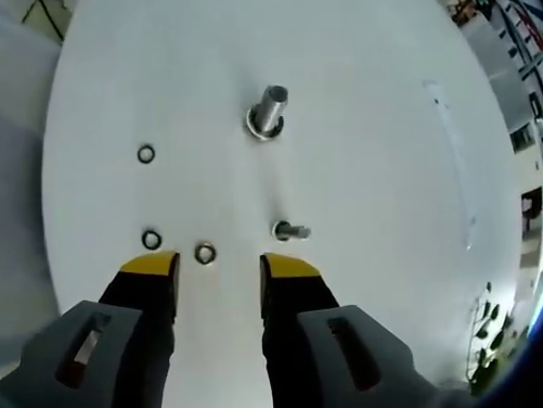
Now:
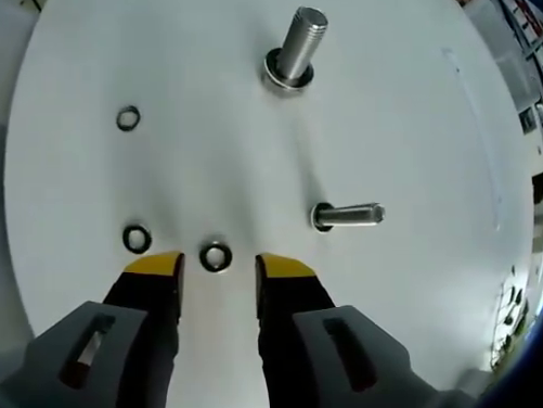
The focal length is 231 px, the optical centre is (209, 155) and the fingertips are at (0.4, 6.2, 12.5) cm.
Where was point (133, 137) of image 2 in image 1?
[150, 168]
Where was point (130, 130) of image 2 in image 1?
[148, 163]
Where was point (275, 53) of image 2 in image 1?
[254, 113]
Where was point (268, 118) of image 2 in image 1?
[248, 159]
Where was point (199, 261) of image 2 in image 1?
[193, 256]
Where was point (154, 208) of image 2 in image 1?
[165, 220]
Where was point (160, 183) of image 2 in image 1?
[169, 203]
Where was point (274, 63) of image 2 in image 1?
[253, 117]
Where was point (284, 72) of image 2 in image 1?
[260, 126]
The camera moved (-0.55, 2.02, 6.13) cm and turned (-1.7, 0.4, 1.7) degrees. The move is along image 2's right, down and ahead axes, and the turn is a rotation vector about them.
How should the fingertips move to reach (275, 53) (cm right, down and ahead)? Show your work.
Match in image 1: (254, 113)
Lens distortion: too large to triangulate
Estimated depth ≈ 14.2 cm
Right of the camera ≈ 4.5 cm
Down from the camera ≈ -6.9 cm
From the fingertips = (right, down, depth) − fingertips = (4.5, -6.9, 14.2) − (0.4, 6.2, 12.5) = (4.1, -13.1, 1.7) cm
Between the fingers? no
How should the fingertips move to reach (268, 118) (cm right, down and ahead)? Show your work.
Match in image 1: (248, 159)
Lens distortion: small
Without the rotation = (248, 159) rotated by (1.7, -0.4, -1.7) degrees = (246, 151)
Shift in y = 151 − 118 = 33 px
Pixels from centre = 151 − 155 = -4 px
Depth = (focal length × move down − pixels from centre × move ahead) / shift = (231 × 2.02 − (-4) × 6.13) / 33 = (466.62 − (-24.52)) / 33 = 491.14 / 33 = 14.9 cm
Right of the camera = (x − centre x) × depth / focal length = (268 − 209) × 14.9 / 231 = 3.8 cm
Down from the camera = (y − centre y) × depth / focal length = (118 − 155) × 14.9 / 231 = -2.4 cm
From the fingertips = (right, down, depth) − fingertips = (3.8, -2.4, 14.9) − (0.4, 6.2, 12.5) = (3.4, -8.6, 2.4) cm
Between the fingers? no
